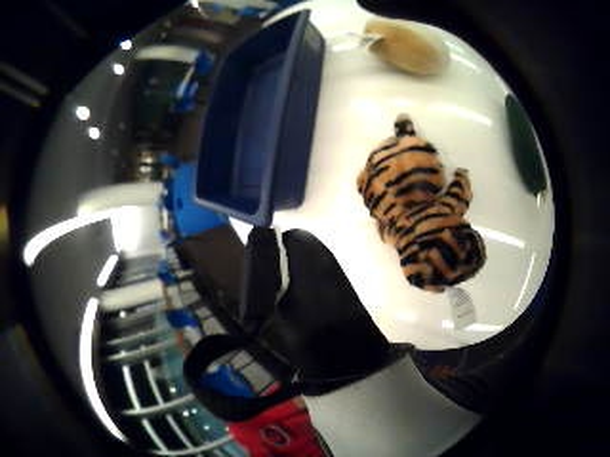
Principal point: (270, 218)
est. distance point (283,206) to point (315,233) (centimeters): 7.6
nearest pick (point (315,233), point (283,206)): point (283,206)
